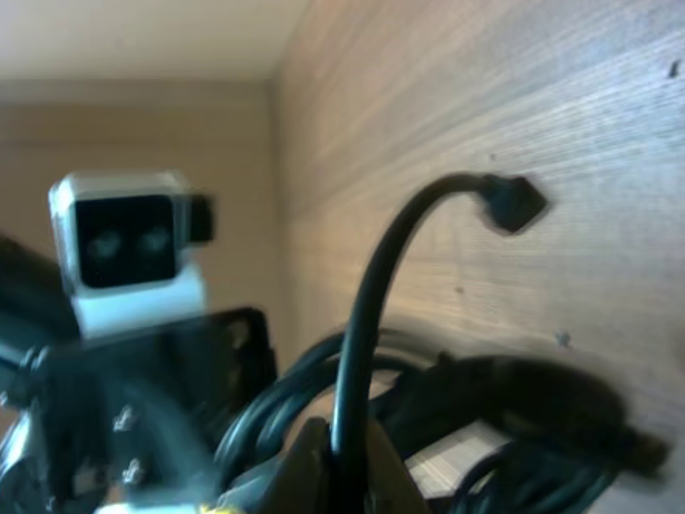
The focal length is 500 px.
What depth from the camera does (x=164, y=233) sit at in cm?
20.0

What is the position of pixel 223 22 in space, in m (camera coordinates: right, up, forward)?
(-0.169, 0.333, 0.710)

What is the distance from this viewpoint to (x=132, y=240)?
0.195 metres

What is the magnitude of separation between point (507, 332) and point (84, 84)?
0.872 meters

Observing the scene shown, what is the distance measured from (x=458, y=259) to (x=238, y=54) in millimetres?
624

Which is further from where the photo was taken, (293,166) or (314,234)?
(293,166)

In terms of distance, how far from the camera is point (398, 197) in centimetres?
46.6

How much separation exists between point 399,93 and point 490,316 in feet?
0.705

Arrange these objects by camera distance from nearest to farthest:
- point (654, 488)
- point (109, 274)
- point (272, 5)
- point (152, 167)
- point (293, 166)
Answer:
point (109, 274) < point (654, 488) < point (272, 5) < point (293, 166) < point (152, 167)

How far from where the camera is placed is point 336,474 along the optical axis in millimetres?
76

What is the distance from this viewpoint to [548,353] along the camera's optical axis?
0.953 feet

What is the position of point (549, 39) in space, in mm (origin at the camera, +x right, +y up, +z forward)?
(110, 115, 264)

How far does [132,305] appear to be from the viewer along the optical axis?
20.5 cm

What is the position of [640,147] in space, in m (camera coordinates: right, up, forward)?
(0.132, 0.048, 0.219)

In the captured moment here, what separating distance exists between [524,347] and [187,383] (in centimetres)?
21.3

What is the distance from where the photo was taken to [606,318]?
246mm

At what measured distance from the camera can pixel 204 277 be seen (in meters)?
0.964

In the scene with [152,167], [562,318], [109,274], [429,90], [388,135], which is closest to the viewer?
[109,274]

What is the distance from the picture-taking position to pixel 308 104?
0.728m

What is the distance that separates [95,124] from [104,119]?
0.018 m

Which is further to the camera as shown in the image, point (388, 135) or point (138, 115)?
point (138, 115)

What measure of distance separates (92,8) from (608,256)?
0.674 metres

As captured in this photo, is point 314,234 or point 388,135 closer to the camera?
point 388,135
